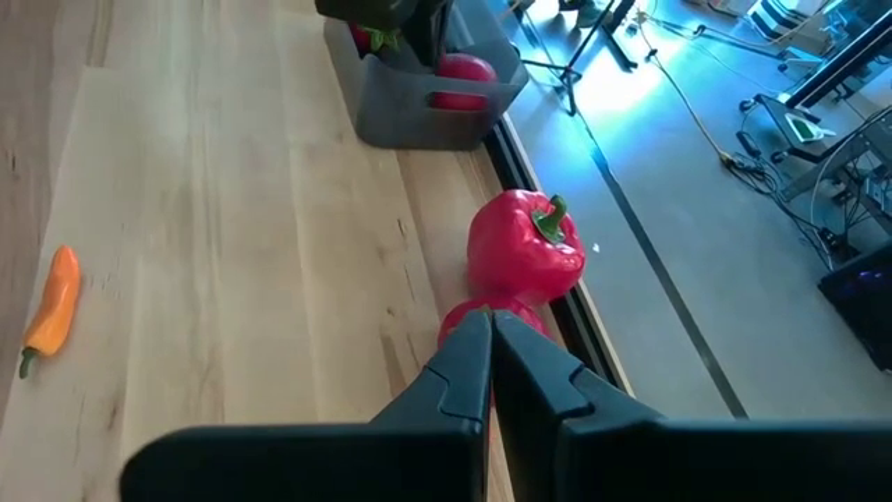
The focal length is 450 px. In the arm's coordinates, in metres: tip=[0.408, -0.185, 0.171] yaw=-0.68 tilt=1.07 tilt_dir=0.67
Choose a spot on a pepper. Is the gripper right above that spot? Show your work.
Pepper: at (524, 246)
Spot straight below the gripper: (351, 477)
Gap right in the picture ≈ 0.075 m
Gap up in the picture ≈ 0.124 m
Picture right, in the arm's axes = (cos(yaw), sin(yaw)) = (cos(-0.68), sin(-0.68)) = (0.778, -0.629)
Picture up, in the arm's axes = (-sin(yaw), cos(yaw)) = (0.629, 0.778)
Move = gap right × picture right + gap up × picture up = 0.075 × (0.778, -0.629) + 0.124 × (0.629, 0.778) = (0.136, 0.049) m
New position = tip + move = (0.408, -0.185) + (0.136, 0.049) = (0.544, -0.136) m
Distance to move = √(0.136² + 0.049²) = 0.145 m
Lined up (within 0.02 m)? 0.145 ≥ 0.02, so no
